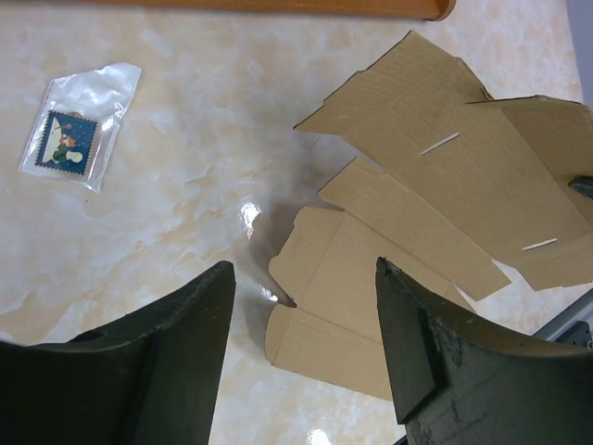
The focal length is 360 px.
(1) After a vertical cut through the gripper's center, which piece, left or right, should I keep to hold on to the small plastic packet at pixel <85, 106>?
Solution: Left
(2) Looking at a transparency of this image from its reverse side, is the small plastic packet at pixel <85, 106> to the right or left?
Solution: Right
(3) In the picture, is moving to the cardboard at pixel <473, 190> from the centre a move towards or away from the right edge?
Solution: Towards
